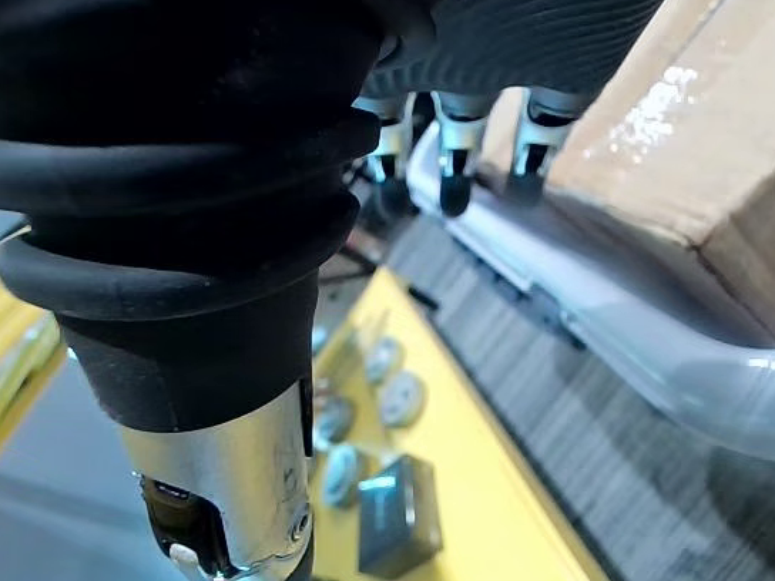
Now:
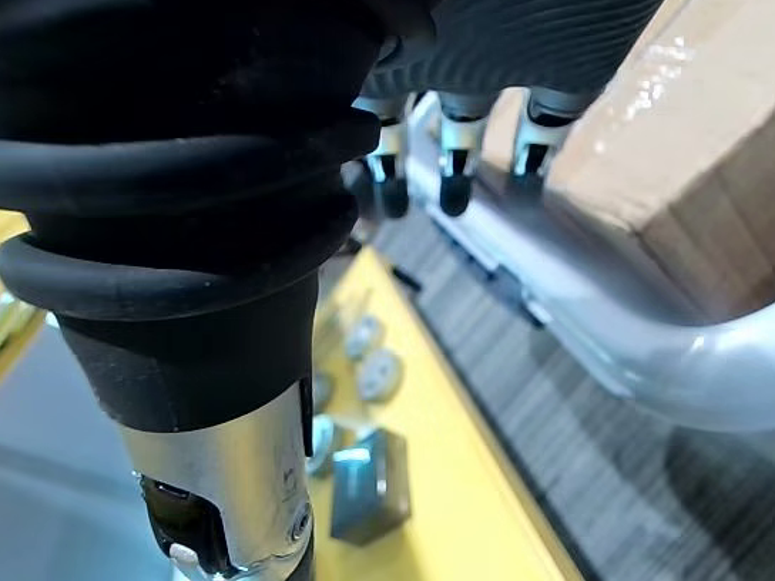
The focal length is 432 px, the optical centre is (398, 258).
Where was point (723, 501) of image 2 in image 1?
[773, 521]
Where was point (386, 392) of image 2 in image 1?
[410, 416]
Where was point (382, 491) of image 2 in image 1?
[411, 523]
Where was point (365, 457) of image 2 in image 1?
[391, 486]
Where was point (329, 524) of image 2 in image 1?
[357, 558]
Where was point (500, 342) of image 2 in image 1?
[524, 360]
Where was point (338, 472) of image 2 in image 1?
[364, 501]
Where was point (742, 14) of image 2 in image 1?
out of view
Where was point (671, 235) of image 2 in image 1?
[733, 247]
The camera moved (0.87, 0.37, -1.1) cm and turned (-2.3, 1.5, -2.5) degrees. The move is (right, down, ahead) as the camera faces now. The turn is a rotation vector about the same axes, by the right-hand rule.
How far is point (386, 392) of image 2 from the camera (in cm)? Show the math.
Same point in image 1: (410, 416)
Lens distortion: small
Corrected for the turn = (410, 416) rotated by (2.3, -1.5, 2.5) degrees = (392, 397)
Disparity in x = 392 - 386 = 6 px, too small to triangulate
Estimated depth: about 77.1 cm
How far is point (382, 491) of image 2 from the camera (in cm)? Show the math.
Same point in image 1: (411, 523)
Lens distortion: small
Corrected for the turn = (411, 523) rotated by (2.3, -1.5, 2.5) degrees = (389, 500)
Disparity in y = 500 - 491 = 9 px, too small to triangulate
Estimated depth: about 56.5 cm
